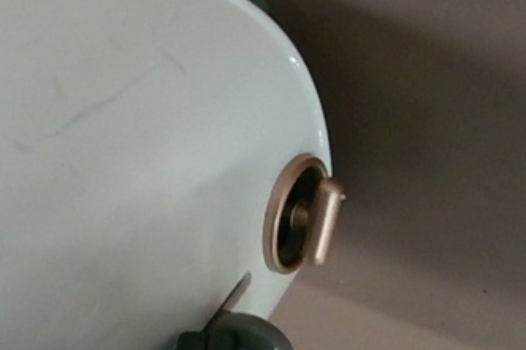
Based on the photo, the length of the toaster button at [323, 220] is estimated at 38 millimetres.
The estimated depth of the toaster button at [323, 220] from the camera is 193 millimetres.
